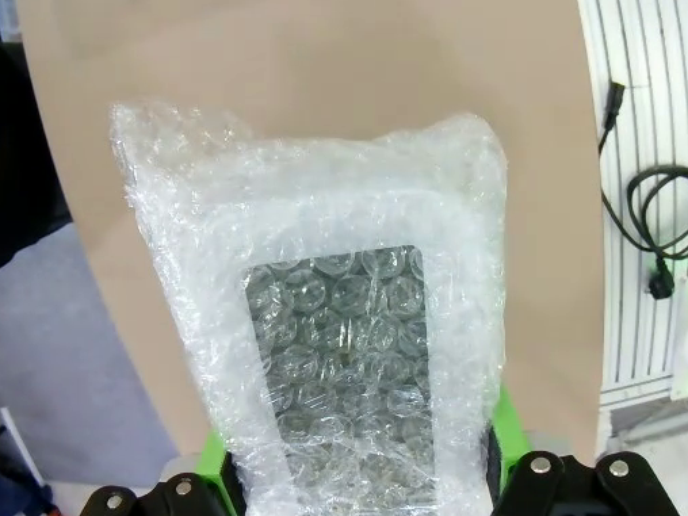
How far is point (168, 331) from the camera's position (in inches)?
23.02

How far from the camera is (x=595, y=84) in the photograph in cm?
53.2

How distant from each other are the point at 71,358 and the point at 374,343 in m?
2.14

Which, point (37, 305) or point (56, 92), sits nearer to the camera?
point (56, 92)

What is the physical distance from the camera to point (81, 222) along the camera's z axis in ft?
1.77

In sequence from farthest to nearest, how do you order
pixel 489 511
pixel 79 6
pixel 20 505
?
pixel 20 505 → pixel 79 6 → pixel 489 511

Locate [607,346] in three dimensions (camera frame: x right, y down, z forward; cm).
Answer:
(40.3, 13.4, 67.3)

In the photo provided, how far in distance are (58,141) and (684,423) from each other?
2138 mm

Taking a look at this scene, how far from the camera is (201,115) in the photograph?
1.553 feet

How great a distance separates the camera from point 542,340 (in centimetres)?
53.7

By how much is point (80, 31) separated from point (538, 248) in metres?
0.55

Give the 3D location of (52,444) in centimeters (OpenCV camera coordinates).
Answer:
(-154.2, 97.5, 214.7)

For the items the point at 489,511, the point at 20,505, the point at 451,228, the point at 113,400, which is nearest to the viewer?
the point at 451,228

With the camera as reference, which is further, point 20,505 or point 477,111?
point 20,505

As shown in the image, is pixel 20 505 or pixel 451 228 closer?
pixel 451 228

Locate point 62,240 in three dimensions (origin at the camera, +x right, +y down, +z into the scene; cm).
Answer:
(-103.6, -6.7, 161.5)

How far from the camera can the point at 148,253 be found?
1.788ft

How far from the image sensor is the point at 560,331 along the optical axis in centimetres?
53.0

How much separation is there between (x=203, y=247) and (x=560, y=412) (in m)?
0.60

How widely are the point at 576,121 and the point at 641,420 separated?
165.8 centimetres

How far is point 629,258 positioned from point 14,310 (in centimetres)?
217.9

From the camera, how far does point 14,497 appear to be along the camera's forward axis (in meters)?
2.13

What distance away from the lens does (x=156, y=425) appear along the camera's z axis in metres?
1.94
